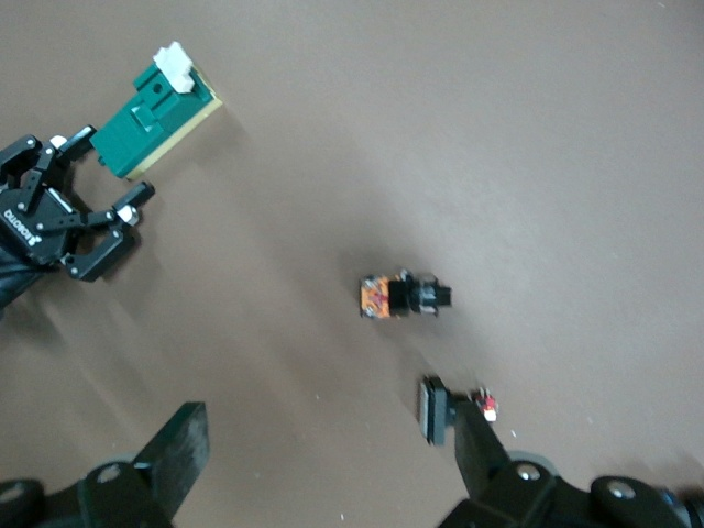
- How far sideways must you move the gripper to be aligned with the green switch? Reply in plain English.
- The left/right gap between the gripper fingers and the green switch measures 14.1 cm to the left.
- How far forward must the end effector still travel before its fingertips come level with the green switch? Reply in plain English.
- Moving straight along its axis, the tool tip reaches the level of the green switch after 22.1 cm.
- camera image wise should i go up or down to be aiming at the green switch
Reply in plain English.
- In the gripper's camera frame, the direction toward the green switch is up.
